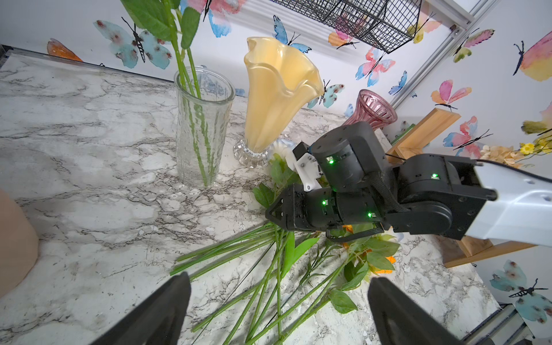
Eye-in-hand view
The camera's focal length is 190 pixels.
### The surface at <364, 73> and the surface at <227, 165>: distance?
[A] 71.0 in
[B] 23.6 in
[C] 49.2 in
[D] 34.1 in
B

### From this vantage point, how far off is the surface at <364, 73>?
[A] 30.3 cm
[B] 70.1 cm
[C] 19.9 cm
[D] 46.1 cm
B

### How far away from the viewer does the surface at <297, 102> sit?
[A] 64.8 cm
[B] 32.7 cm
B

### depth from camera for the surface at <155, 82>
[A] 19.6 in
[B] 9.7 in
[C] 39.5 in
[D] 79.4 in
A

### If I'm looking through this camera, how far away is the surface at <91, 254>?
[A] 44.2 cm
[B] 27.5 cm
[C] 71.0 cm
B

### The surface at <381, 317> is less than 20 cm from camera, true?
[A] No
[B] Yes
B

